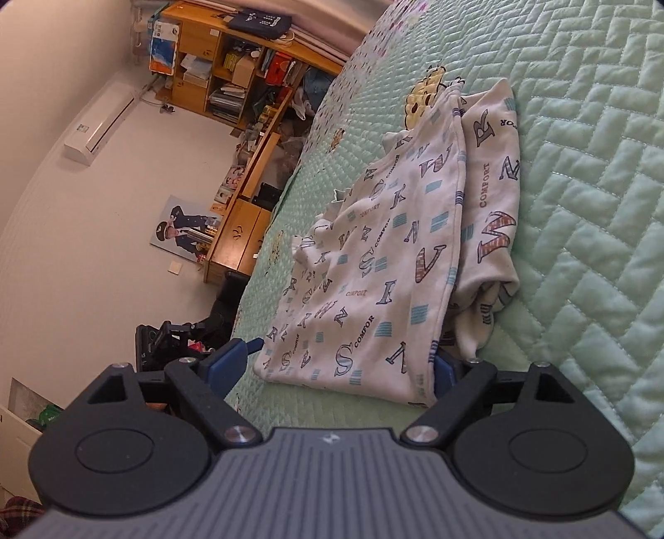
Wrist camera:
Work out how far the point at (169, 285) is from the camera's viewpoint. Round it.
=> 1.9 m
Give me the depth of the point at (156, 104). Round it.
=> 2.2 m
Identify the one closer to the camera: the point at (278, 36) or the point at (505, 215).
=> the point at (505, 215)
